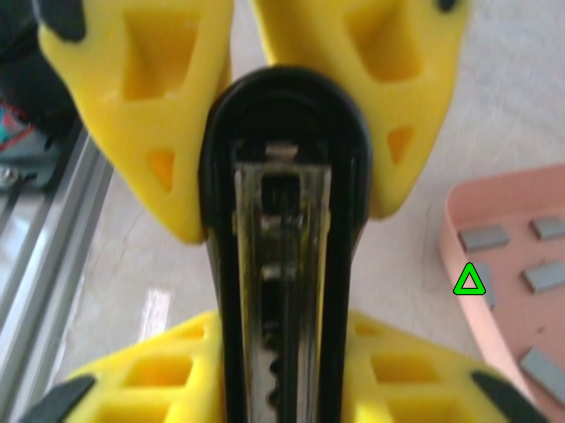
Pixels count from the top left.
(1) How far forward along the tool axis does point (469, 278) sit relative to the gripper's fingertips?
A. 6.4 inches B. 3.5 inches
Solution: B
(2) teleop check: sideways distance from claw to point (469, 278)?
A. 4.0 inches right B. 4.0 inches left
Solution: A
